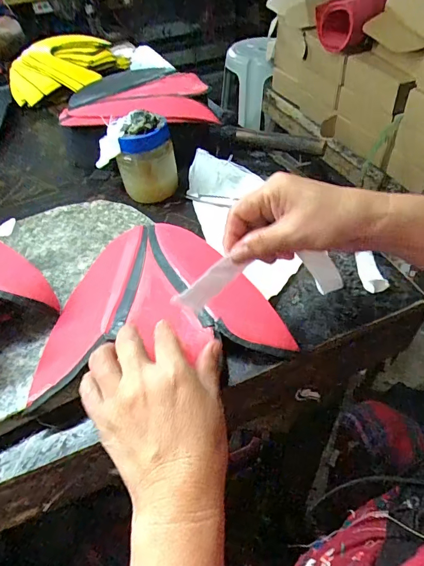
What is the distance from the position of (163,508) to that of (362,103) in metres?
1.097

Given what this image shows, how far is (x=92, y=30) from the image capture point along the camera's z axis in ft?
5.786

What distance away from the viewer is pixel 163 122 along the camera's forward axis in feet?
1.667

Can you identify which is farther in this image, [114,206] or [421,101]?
[421,101]

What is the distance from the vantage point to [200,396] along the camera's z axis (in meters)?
0.262

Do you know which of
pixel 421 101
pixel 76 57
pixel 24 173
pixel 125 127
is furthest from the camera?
pixel 76 57

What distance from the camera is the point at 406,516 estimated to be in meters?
0.313

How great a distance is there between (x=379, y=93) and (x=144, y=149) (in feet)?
2.474

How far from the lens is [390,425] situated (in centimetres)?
56.9

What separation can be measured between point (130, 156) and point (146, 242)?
130 millimetres

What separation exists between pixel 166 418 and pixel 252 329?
14.0 cm

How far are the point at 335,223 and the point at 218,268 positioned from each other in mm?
95

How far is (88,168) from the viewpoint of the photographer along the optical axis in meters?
0.633

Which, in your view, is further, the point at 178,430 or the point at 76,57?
the point at 76,57

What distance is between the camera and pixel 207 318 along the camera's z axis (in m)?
0.372

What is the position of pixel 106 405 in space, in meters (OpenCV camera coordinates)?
(-0.071, 0.083, 0.273)

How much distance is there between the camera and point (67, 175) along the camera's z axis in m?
0.629

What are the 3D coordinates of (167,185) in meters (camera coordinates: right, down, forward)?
(-0.060, -0.132, 0.552)

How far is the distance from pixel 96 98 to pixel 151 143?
228 mm

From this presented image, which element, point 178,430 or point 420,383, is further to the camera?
point 420,383

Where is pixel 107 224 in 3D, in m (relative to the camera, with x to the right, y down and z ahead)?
(-0.129, -0.072, 0.497)

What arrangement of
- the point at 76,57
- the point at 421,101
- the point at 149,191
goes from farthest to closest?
the point at 76,57
the point at 421,101
the point at 149,191

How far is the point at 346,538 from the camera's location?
0.338m
